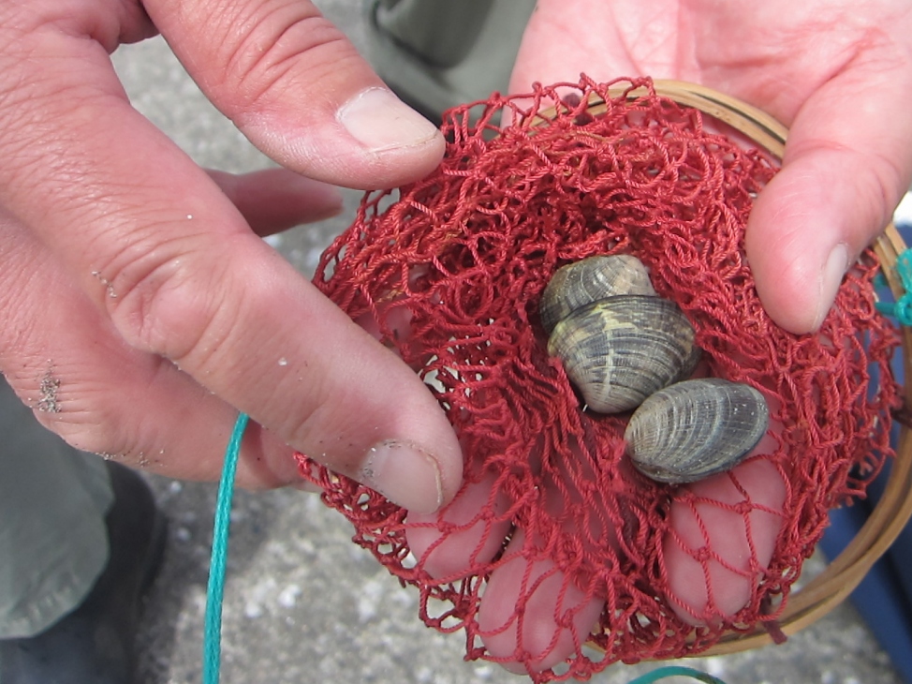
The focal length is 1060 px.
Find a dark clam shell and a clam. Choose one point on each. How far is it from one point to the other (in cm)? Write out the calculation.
Dark clam shell: pixel (696, 430), depth ≈ 22.7 cm
Clam: pixel (624, 349), depth ≈ 24.1 cm
Gap across the image ≈ 2.2 cm
Depth gap = 24.1 - 22.7 = 1.4 cm
Straight-line distance = √(gap across the image² + depth gap²) = √(2.2² + 1.4²) = 2.6 cm
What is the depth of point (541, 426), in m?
0.247
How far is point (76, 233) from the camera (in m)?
0.192
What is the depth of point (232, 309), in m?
0.195
